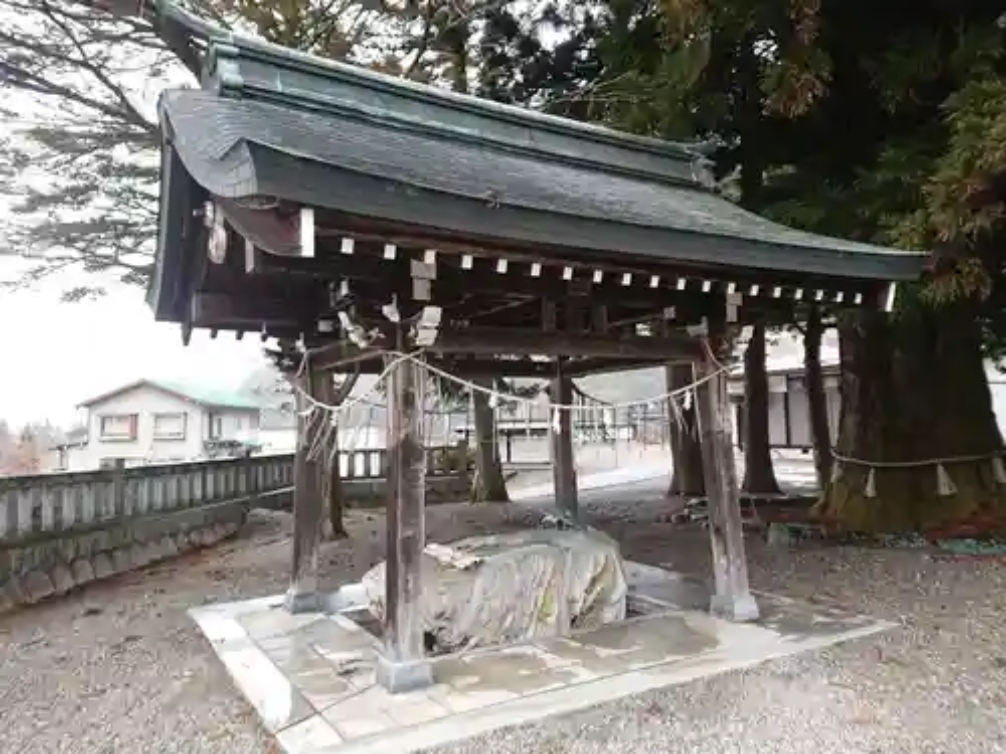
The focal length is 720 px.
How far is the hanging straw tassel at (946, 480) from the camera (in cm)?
773.0
